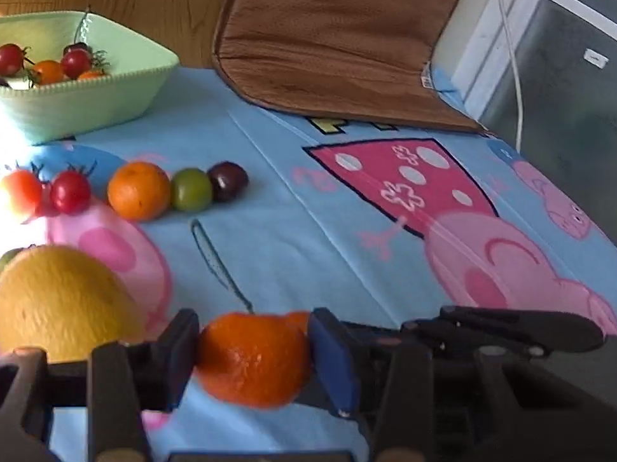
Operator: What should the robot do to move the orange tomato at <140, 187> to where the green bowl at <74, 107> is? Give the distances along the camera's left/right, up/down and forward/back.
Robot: left: 6.1 cm, up: 5.9 cm and forward: 3.7 cm
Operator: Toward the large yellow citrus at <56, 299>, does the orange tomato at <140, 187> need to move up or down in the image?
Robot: down
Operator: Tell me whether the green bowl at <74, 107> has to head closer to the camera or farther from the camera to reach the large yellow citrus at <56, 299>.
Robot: closer
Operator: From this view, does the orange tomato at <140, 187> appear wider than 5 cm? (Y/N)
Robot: N
